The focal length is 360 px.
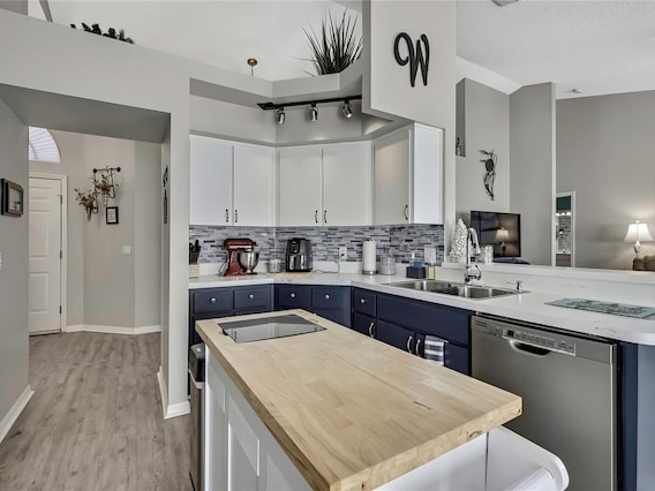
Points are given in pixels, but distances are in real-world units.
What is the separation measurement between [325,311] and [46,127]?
2697 mm

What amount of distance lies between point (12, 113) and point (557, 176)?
7.08 metres

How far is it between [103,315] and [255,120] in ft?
12.0

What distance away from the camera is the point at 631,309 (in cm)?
170

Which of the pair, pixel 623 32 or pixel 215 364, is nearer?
pixel 215 364

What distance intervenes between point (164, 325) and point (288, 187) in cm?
167

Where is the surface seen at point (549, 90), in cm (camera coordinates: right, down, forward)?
(305, -213, 489)

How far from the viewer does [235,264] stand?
3.47 m

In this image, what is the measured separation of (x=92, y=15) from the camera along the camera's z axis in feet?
11.6

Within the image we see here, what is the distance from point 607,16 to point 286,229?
3751mm

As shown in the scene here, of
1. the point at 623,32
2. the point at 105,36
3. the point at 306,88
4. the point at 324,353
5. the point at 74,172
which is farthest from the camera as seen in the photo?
the point at 74,172

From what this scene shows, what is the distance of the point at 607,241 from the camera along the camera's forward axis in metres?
5.63

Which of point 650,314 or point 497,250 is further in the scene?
point 497,250

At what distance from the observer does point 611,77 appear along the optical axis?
4.78 meters

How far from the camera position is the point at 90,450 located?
227 cm

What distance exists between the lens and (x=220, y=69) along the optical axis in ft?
9.57

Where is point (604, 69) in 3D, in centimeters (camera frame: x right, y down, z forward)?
(355, -225, 453)

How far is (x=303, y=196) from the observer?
3.55m

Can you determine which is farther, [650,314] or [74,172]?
[74,172]

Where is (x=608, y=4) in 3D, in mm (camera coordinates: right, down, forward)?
(2555, -2197, 3225)

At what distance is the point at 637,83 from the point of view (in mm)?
5008

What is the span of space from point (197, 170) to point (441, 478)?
3053 millimetres

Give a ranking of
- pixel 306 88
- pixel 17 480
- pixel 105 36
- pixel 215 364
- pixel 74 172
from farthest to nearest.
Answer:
pixel 74 172 → pixel 306 88 → pixel 105 36 → pixel 17 480 → pixel 215 364
